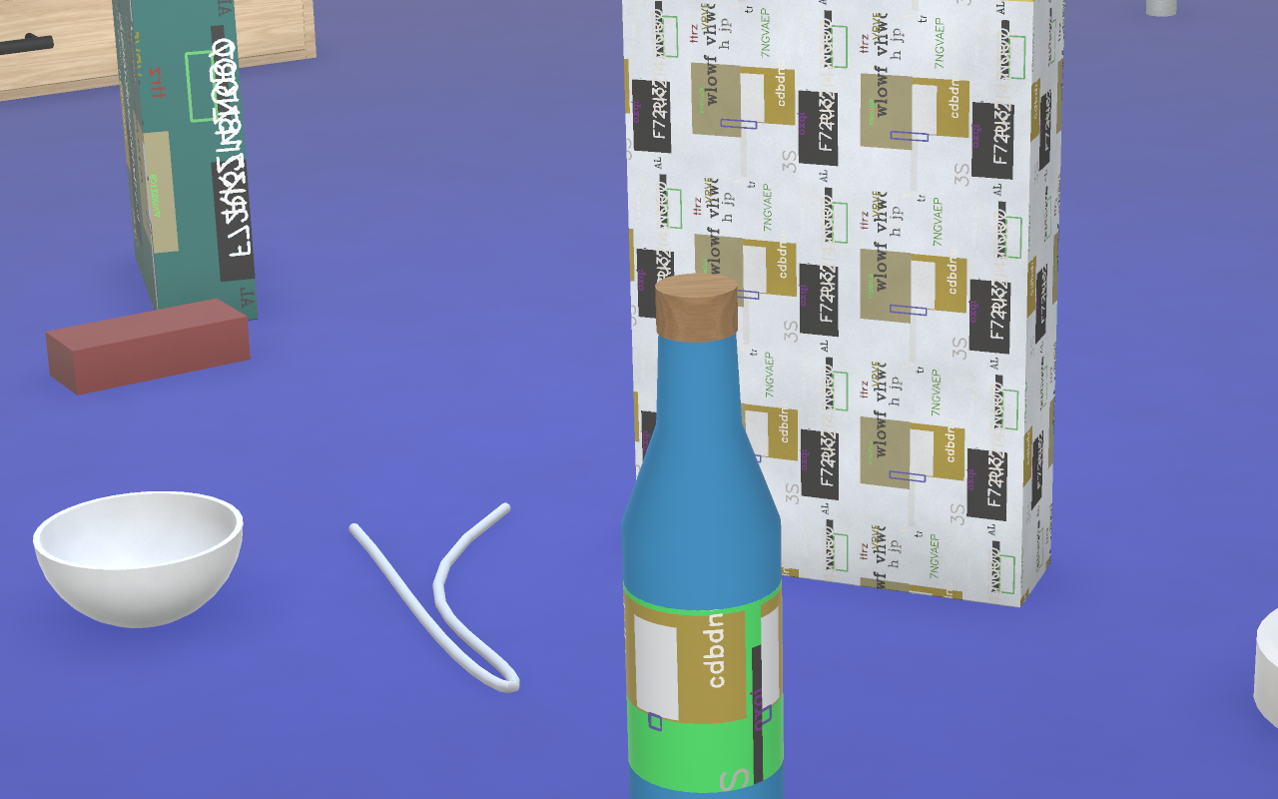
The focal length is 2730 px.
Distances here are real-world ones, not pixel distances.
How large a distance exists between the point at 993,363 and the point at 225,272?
2.092ft

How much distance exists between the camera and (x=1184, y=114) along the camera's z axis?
2182 mm

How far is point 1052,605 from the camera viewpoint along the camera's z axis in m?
1.28

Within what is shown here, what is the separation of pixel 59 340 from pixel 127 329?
0.04 m

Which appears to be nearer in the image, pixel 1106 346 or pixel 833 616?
pixel 833 616

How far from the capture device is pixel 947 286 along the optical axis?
48.99 inches

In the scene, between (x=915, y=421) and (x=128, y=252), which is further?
(x=128, y=252)

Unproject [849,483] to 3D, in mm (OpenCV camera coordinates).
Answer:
(100, 40, 1296)

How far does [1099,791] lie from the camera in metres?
1.11

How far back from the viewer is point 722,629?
101.0 centimetres

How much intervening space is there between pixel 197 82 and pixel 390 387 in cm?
23.7

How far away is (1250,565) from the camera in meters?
1.32

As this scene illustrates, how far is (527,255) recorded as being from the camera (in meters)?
1.86

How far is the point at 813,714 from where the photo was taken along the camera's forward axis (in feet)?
3.88

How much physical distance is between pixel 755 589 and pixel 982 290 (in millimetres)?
280

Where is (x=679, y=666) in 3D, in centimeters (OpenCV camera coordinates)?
(1.5, 9.9, 101.6)
